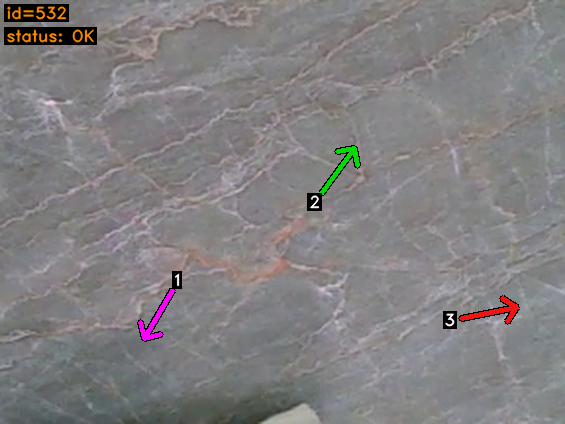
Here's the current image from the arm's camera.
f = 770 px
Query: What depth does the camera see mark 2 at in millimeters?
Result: 200 millimeters
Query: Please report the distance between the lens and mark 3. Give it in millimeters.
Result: 254 millimeters
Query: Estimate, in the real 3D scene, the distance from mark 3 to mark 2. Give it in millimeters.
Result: 91 millimeters
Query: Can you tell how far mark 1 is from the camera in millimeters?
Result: 242 millimeters
